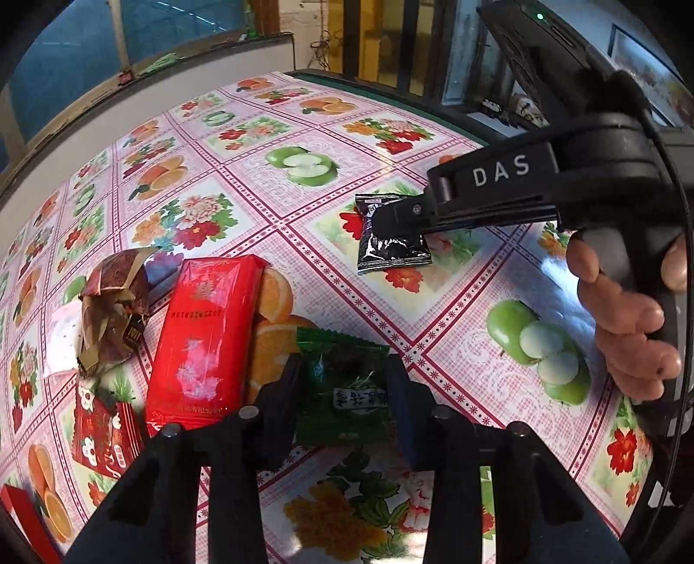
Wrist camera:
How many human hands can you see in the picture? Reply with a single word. One
How far away from the viewer does pixel 314,255 sit (inches)? Return JSON. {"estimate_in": 6.5}
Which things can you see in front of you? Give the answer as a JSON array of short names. ["table with fruit and flower tablecloth", "red packet", "green packet", "black packet", "brown crinkled wrapper", "small red patterned packet", "black gripper marked DAS", "human hand", "window"]
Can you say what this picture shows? Several colourful packets lie on a table with a fruit and flower tablecloth, with my black gripper jaws around a green one while a person's hand holds another black gripper at a black packet.
